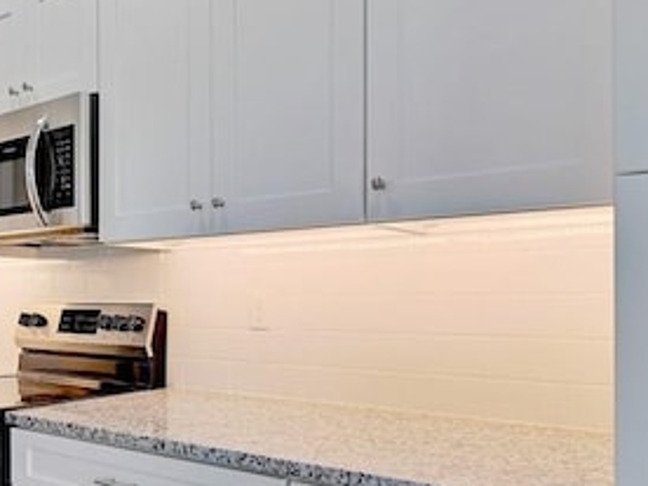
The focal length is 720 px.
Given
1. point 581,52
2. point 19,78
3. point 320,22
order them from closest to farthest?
point 581,52, point 320,22, point 19,78

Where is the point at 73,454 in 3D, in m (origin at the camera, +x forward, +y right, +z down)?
(1.68, -0.62, 0.52)

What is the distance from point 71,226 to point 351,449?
118cm

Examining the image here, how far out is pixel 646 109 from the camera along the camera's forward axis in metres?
1.03

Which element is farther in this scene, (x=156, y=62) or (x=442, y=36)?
(x=156, y=62)

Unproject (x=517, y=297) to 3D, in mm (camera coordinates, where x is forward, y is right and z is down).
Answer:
(1737, 453, 134)

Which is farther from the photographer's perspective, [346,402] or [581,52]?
[346,402]

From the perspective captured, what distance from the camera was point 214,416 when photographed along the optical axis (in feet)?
5.89

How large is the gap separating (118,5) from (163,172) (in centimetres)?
53

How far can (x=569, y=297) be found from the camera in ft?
5.48

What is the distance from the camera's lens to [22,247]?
2.57 m

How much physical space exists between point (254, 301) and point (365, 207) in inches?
27.3

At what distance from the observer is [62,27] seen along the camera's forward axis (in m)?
2.25

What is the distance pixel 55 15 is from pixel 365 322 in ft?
4.54

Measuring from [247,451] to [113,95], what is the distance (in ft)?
3.91

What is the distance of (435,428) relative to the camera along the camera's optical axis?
5.45 feet

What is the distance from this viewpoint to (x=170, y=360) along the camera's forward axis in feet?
7.69

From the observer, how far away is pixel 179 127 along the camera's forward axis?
1.94 meters

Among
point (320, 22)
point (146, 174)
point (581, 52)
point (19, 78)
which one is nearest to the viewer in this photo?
point (581, 52)

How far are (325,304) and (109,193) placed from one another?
717mm

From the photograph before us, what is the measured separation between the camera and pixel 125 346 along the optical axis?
2.34 meters

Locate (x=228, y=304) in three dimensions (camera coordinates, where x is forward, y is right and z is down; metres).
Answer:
(2.23, -0.30, 0.20)

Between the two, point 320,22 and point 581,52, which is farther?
point 320,22
